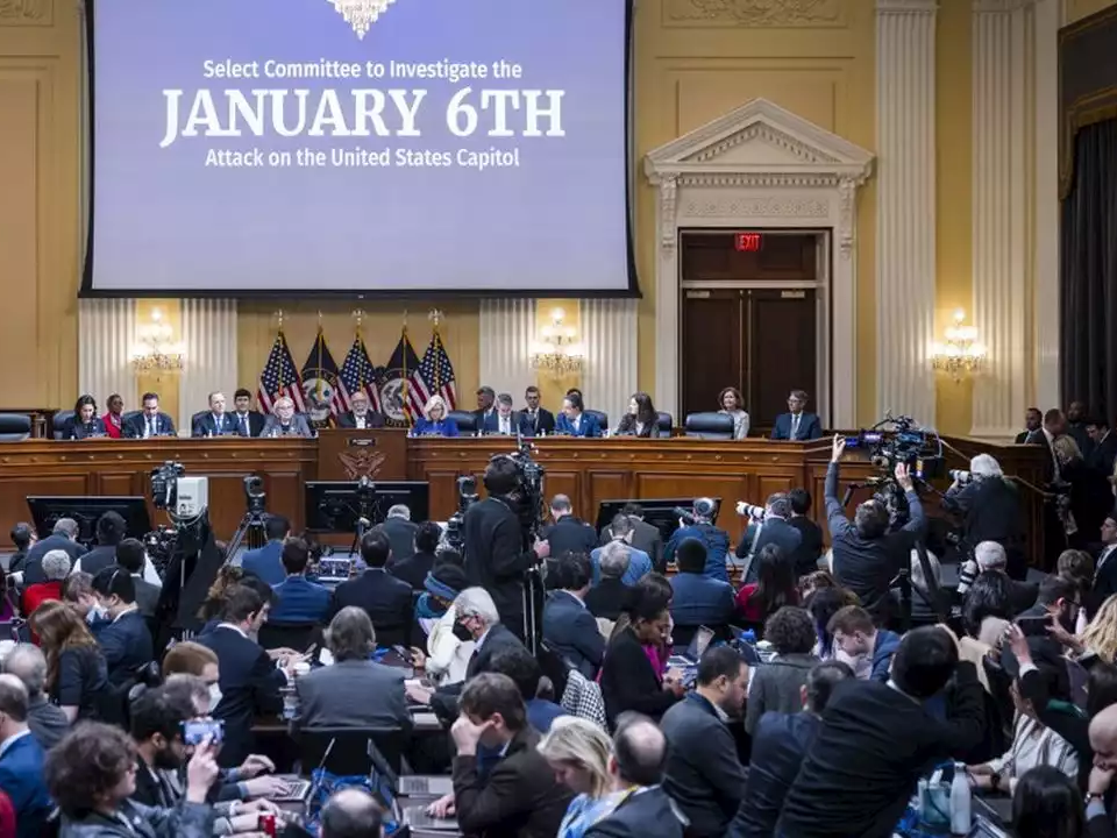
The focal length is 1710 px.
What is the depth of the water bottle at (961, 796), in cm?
527.3
